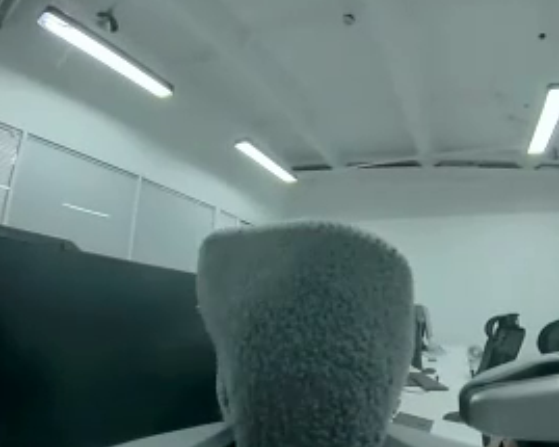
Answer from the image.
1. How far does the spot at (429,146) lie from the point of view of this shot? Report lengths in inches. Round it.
157
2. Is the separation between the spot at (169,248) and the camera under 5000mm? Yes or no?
Yes
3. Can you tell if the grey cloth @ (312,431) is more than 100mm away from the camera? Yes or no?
No
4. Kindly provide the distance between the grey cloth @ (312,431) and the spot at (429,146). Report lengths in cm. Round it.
454
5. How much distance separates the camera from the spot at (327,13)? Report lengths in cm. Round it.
254
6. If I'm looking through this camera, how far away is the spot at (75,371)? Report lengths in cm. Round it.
21
